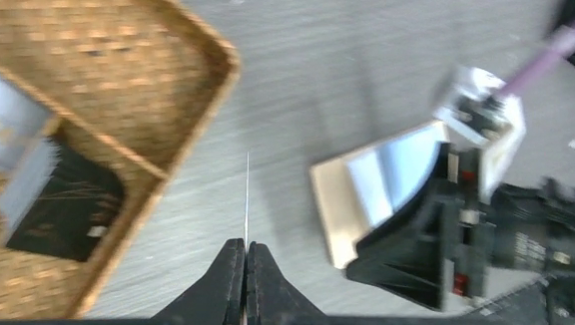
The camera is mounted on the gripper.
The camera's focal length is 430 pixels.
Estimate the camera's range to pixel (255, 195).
39 cm
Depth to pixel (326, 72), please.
41 cm
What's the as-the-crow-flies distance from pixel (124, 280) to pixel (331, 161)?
22 cm
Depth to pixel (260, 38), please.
38 cm
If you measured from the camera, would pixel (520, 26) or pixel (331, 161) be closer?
Pixel (331, 161)
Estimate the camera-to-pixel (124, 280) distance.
34 cm
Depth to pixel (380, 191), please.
44 cm
